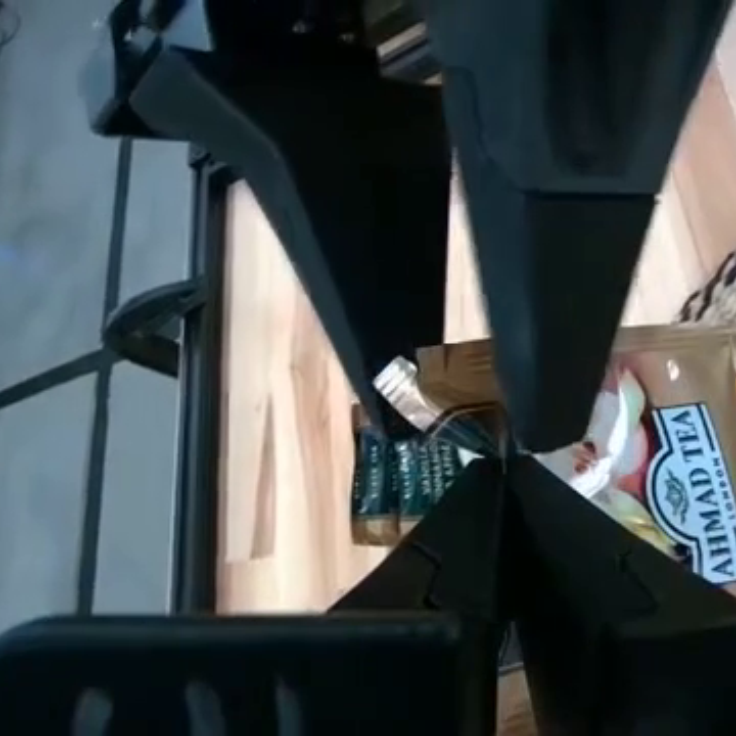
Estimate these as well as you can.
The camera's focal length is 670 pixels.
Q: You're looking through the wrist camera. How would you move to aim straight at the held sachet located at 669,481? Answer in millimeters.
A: Right by 27mm, up by 1mm.
